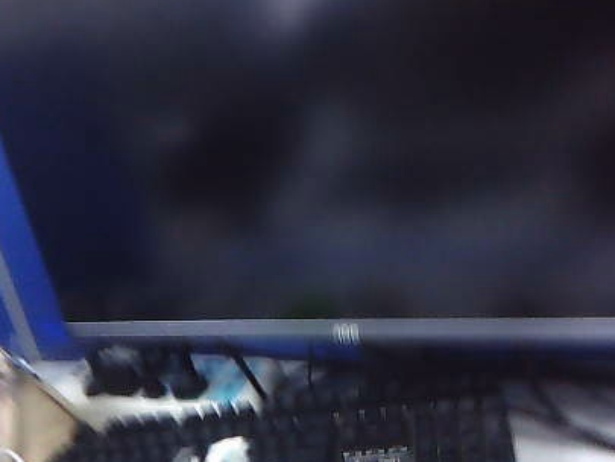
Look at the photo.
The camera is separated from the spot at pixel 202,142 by 56.6 cm.
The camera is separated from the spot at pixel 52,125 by 61.3 cm.
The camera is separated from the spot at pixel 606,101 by 45.4 cm.
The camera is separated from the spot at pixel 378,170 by 52.5 cm.
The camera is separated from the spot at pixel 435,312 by 55.6 cm.
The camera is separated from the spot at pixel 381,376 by 68.5 cm.
